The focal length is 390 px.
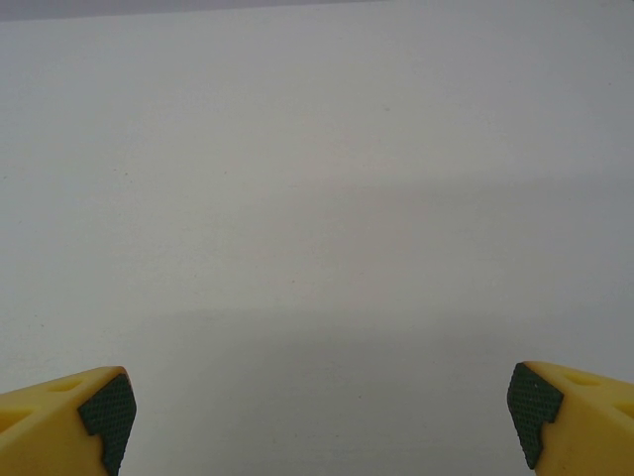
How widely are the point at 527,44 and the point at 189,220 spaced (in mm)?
287

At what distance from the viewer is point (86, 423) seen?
0.08 meters

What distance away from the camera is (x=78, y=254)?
190 millimetres

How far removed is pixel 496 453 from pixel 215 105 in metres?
0.25

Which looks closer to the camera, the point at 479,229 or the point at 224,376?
the point at 224,376

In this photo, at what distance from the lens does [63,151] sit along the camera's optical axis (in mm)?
242

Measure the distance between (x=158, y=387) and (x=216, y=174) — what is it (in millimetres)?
119

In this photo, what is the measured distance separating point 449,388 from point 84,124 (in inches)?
10.73

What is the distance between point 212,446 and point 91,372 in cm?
6.5

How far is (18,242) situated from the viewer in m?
0.20

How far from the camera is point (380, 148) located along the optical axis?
22.8cm

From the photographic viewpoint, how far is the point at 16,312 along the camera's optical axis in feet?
0.56

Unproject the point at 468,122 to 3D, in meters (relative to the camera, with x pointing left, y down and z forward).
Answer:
(-0.092, -0.071, 0.239)

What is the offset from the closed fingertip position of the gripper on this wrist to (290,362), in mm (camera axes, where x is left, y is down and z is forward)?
(12, 13, 57)

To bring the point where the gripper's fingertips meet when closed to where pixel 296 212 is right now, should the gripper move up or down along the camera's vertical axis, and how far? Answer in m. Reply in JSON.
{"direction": "up", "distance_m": 0.048}

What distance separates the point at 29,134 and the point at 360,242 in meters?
0.24

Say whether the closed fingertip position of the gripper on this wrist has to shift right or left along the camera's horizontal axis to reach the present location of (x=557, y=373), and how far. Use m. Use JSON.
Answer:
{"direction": "right", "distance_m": 0.050}

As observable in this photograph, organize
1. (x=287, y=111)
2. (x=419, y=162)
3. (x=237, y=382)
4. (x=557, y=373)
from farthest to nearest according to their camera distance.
1. (x=287, y=111)
2. (x=419, y=162)
3. (x=237, y=382)
4. (x=557, y=373)

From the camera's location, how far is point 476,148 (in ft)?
0.73

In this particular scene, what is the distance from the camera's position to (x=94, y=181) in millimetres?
223

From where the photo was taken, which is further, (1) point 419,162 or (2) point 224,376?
(1) point 419,162

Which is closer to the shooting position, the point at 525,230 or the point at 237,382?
the point at 237,382

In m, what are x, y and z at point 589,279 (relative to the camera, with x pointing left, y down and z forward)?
(-0.117, 0.018, 0.166)

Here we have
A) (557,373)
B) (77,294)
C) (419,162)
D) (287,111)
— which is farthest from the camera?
(287,111)

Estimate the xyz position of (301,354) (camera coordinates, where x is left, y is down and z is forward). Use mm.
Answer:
(7, 46, 152)

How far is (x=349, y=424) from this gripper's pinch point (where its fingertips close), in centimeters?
5.3

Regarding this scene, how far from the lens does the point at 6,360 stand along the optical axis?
15.7cm
